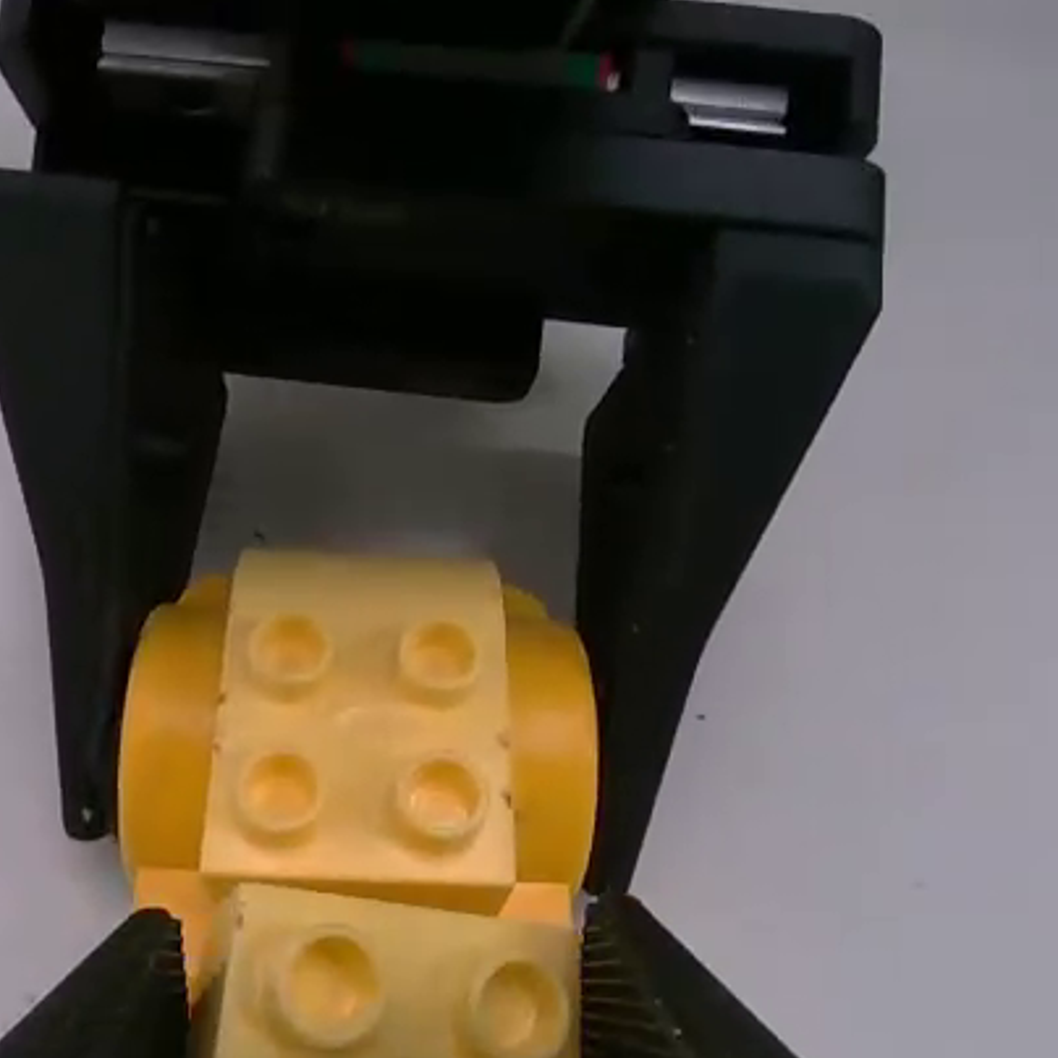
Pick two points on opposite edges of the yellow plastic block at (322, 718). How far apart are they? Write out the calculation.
Physical span ≈ 3.1 cm
Endpoints: (219, 707), (506, 739)
Span in pixels = √((506 − 219)² + (739 − 707)²) = 289 px
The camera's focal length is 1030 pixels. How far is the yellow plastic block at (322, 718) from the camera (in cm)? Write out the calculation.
Depth = focal length × physical span / span in pixels = 1030 × 3.1 / 289 = 11.0 cm
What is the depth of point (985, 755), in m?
0.160
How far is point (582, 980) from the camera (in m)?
0.093
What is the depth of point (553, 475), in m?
0.185
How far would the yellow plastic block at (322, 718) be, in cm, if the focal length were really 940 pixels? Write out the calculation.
Depth = focal length × physical span / span in pixels = 940 × 3.1 / 289 = 10.1 cm
